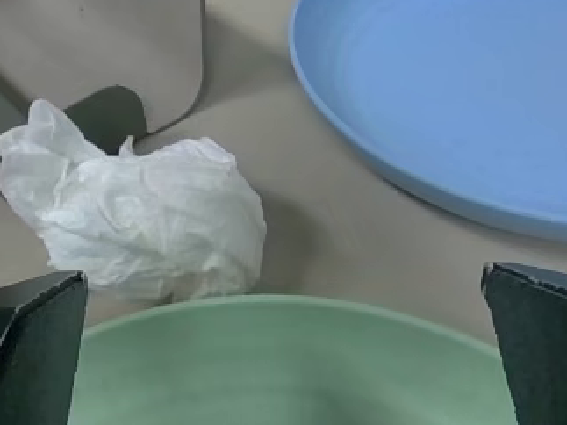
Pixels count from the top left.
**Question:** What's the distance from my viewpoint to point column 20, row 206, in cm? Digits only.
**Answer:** 16.8

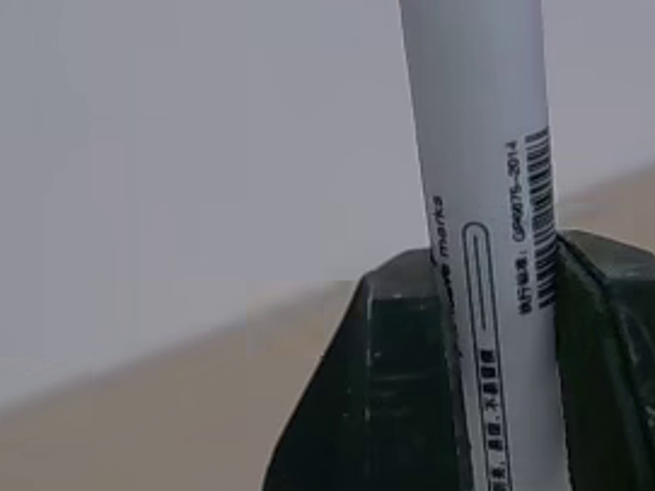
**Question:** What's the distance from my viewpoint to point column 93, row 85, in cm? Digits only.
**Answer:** 53.9

